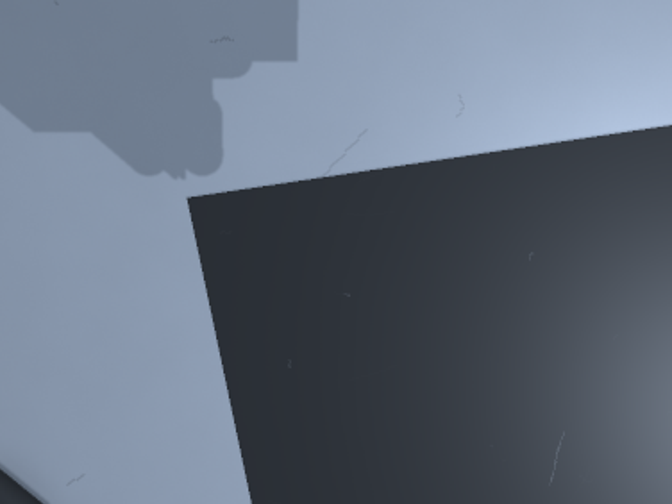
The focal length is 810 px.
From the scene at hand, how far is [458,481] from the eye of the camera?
279mm

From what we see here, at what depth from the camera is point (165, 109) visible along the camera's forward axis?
25.9 centimetres

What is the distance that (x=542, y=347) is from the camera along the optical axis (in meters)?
0.265

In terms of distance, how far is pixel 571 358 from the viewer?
26.5cm

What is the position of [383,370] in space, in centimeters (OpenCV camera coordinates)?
(1.6, 4.0, 27.2)

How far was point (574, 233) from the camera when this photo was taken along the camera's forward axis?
255 millimetres

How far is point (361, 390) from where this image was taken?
0.275 meters

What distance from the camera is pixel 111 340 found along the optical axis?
27.9 cm

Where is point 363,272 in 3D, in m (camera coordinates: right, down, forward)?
(0.009, 0.007, 0.265)

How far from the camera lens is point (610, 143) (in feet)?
0.809

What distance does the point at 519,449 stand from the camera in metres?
0.274
